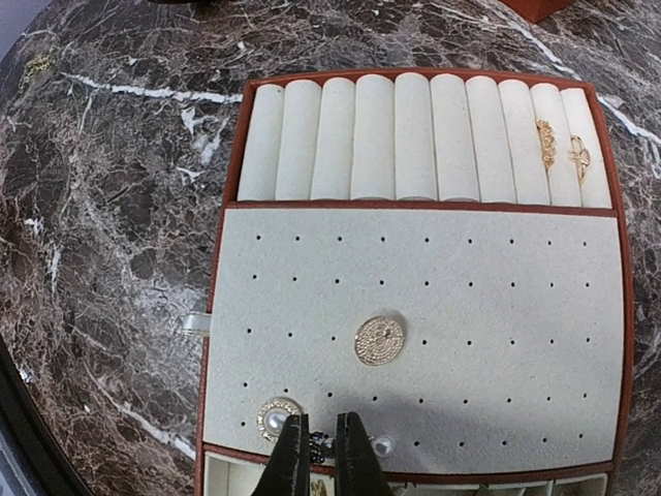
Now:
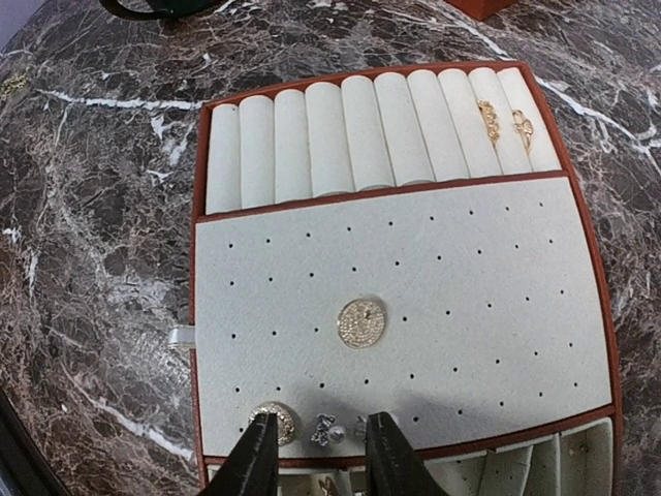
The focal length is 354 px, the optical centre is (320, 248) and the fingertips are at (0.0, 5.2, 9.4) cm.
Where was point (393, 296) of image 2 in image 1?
[416, 317]
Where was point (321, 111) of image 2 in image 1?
[371, 106]
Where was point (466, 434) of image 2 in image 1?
[463, 466]
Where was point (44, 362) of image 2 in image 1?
[67, 361]
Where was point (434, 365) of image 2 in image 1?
[445, 393]
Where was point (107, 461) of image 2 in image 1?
[131, 464]
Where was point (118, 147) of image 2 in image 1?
[146, 139]
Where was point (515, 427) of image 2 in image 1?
[513, 468]
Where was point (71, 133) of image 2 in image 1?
[96, 122]
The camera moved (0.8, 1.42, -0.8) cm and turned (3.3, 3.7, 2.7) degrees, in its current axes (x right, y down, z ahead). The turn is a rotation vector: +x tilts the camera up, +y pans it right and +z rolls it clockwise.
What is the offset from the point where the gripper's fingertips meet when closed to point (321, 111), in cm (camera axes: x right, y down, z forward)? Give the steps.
Same point in image 1: (371, 106)
Lens distortion: small
Corrected for the turn = (371, 106) rotated by (-3.3, -3.7, -2.7) degrees = (341, 128)
Disparity in x = 341 − 321 = 20 px
Pixels from centre = 341 − 320 = 21 px
Depth = (focal length × move right − pixels from centre × move ahead) ÷ disparity = (354 × 0.8 − 21 × (-0.8)) ÷ 20 = (283.2 − (-16.8)) ÷ 20 = 300 ÷ 20 = 15.0 cm
Right of the camera ≈ 0.0 cm
Down from the camera ≈ -6.1 cm
From the fingertips = (right, down, depth) − fingertips = (0.0, -6.1, 15.0) − (0.0, 5.2, 9.4) = (0.0, -11.3, 5.6) cm
Between the fingers? no
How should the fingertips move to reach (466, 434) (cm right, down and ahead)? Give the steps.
Same point in image 1: (463, 466)
Lens distortion: too large to triangulate
Depth ≈ 9.6 cm
Right of the camera ≈ 4.6 cm
Down from the camera ≈ 5.9 cm
From the fingertips = (right, down, depth) − fingertips = (4.6, 5.9, 9.6) − (0.0, 5.2, 9.4) = (4.6, 0.7, 0.2) cm
Between the fingers? maybe
